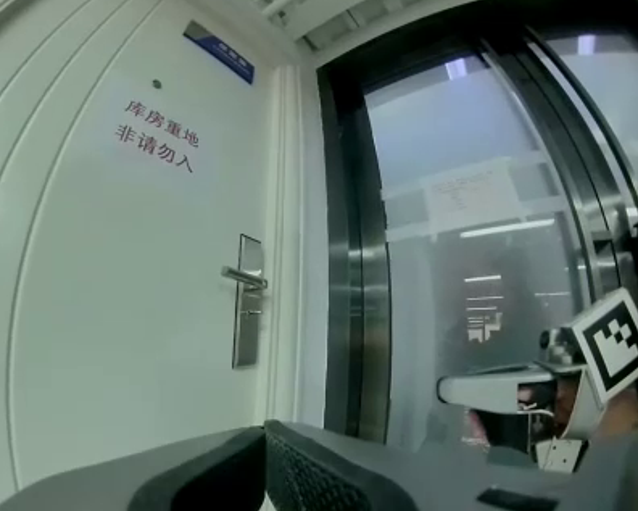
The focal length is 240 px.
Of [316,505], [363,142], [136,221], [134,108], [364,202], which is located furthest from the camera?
[363,142]

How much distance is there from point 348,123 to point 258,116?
636 mm

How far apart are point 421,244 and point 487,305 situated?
321 mm

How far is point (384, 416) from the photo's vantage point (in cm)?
75.6

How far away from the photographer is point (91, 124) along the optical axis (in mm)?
331

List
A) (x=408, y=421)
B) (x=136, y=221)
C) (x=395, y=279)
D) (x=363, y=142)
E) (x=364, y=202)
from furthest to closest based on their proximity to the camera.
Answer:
(x=363, y=142) → (x=364, y=202) → (x=395, y=279) → (x=408, y=421) → (x=136, y=221)

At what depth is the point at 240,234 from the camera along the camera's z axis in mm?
619

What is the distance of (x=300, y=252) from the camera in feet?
2.431

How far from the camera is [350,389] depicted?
0.800 metres

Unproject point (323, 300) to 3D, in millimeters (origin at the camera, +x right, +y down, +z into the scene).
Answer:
(17, 157, 850)

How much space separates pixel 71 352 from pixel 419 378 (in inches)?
37.76

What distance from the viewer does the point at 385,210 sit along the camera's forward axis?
107.0 cm

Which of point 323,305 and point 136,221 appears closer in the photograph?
point 136,221

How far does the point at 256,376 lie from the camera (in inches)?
21.60

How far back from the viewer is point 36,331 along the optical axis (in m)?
0.191

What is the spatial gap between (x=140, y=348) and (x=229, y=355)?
211 mm

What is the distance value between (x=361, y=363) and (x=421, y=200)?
0.683 m

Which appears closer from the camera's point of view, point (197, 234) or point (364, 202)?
point (197, 234)

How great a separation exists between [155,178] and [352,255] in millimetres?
753

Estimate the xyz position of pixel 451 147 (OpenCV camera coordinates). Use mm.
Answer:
(563, -462, 994)

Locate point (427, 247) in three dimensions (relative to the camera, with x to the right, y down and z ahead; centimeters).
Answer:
(41.1, -3.9, 92.7)

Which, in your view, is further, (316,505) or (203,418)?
(203,418)

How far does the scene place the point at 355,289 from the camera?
3.188ft
